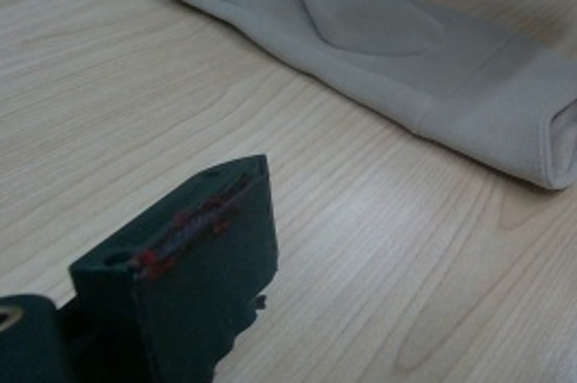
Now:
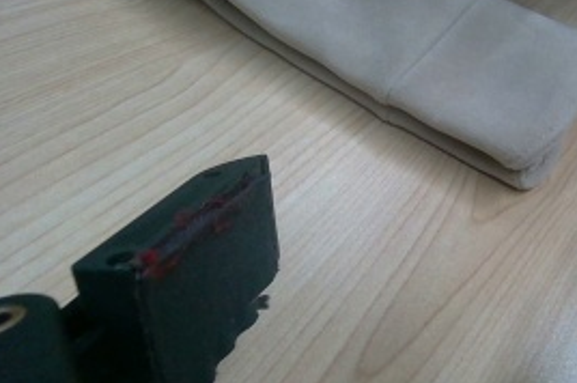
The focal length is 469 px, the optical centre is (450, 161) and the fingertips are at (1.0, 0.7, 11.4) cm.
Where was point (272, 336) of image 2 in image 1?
[316, 335]
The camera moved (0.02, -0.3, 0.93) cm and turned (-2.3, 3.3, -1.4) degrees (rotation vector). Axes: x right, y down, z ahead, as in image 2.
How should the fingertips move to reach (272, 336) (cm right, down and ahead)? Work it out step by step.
Same point in image 1: (316, 335)
Lens distortion: small
Corrected for the turn = (316, 335) rotated by (2.3, -3.3, 1.4) degrees = (284, 313)
Shift in y = 313 − 336 = -23 px
Pixels from centre = 313 − 161 = 152 px
Depth = (focal length × move down − pixels from centre × move ahead) ÷ shift = (469 × (-0.3) − 152 × 0.93) ÷ (-23) = (-140.7 − 141.36) ÷ (-23) = -282.06 ÷ (-23) = 12.3 cm
Right of the camera = (x − centre x) × depth ÷ focal length = (272 − 450) × 12.3 ÷ 469 = -4.7 cm
Down from the camera = (y − centre y) × depth ÷ focal length = (336 − 161) × 12.3 ÷ 469 = 4.6 cm
Offset = (right, down, depth) − fingertips = (-4.7, 4.6, 12.3) − (1.0, 0.7, 11.4) = (-5.7, 3.9, 0.9) cm
Between the fingers? no
